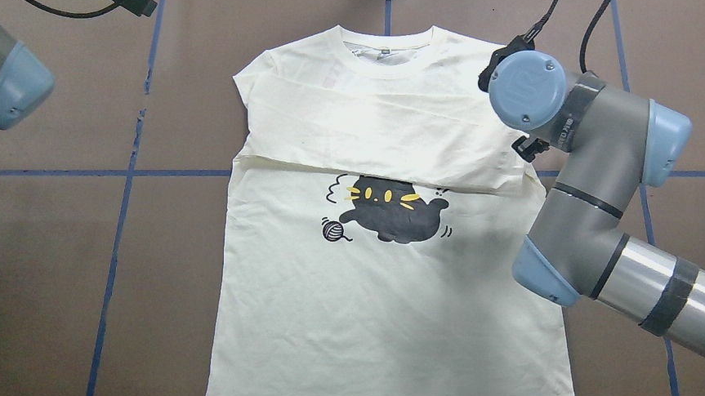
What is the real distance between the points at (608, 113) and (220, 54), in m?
0.693
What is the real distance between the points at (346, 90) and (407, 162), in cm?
16.7
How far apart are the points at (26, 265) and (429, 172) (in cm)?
61.2
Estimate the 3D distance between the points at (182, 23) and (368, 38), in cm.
32.1
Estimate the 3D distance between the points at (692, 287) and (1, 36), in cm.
67.5
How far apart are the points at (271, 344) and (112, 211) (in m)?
0.327
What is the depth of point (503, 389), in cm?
78.1
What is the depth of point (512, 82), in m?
0.563
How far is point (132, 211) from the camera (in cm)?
87.1
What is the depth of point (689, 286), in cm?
52.7
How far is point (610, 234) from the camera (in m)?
0.560
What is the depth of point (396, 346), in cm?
79.7
